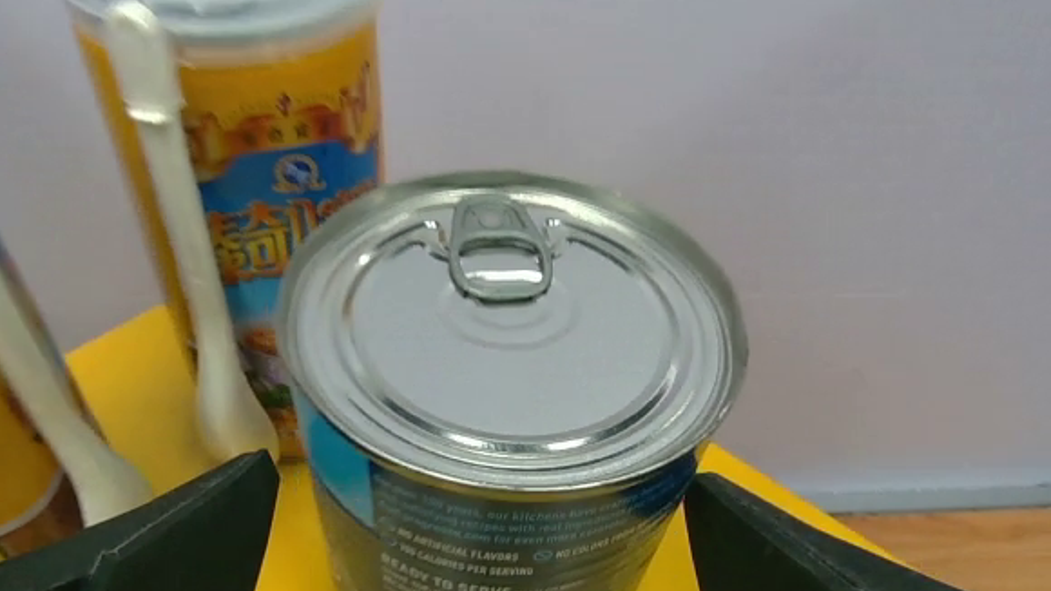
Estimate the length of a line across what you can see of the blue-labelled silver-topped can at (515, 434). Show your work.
True span ~ 7.9 cm
Endpoints: (313, 482), (740, 382)
Span in the image = sqrt((740 - 313)**2 + (482 - 382)**2) = 439 px
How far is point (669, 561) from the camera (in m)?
0.222
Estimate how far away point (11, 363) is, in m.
0.139
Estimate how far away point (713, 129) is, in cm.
39.3
